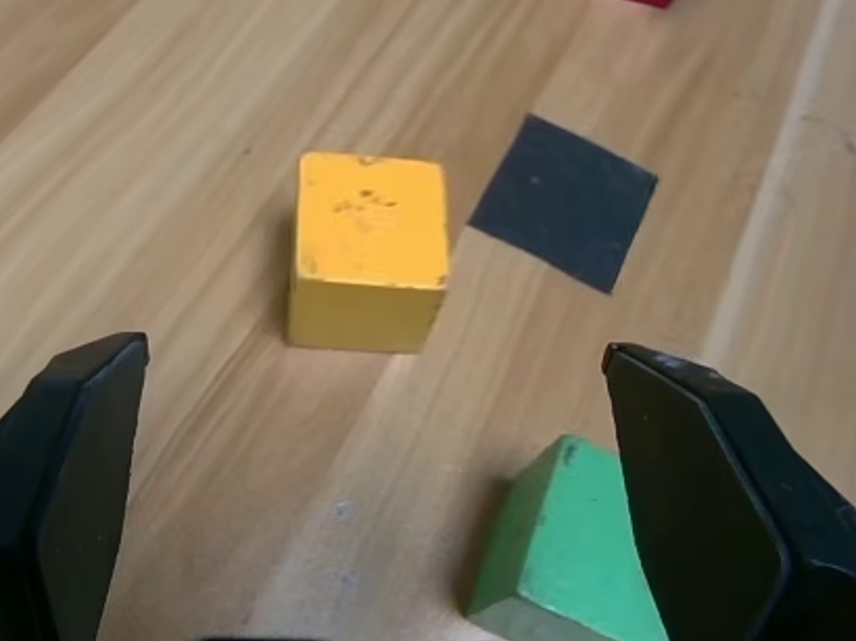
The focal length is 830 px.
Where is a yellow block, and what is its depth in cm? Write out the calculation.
Position in the image: (372, 236)
Edges: (364, 350), (378, 156)
Apparent size = √((378 − 364)² + (350 − 156)²) = 195 px
Real size ≈ 5.2 cm
Depth = focal length × real size ÷ apparent size = 830 × 5.2 ÷ 195 = 22.1 cm
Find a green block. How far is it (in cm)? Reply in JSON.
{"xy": [562, 587], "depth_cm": 17.0}
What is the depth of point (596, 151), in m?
0.28
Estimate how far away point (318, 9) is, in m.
0.29
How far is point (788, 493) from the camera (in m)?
0.08
